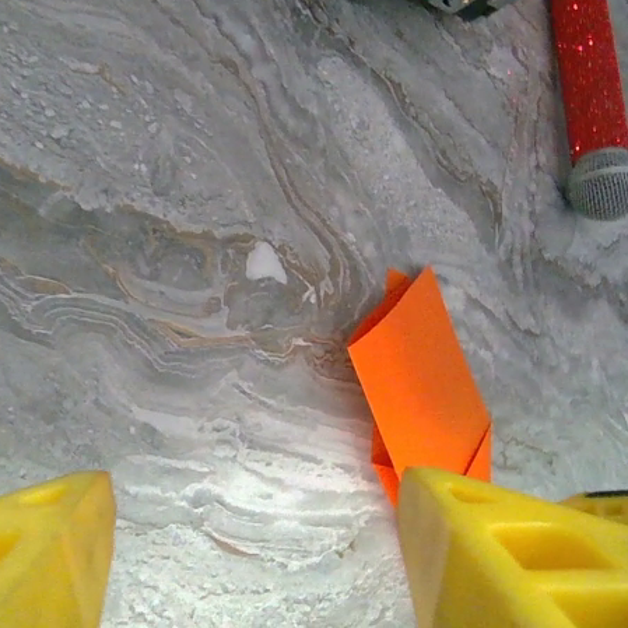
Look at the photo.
(1) How far ahead of your fingertips is the paper at (421, 376), counting only the way the gripper faces in centimeters? Say it as you would aloud.
Solution: sixteen centimetres
(2) To center the gripper on the paper at (421, 376), go left or right?
Solution: right
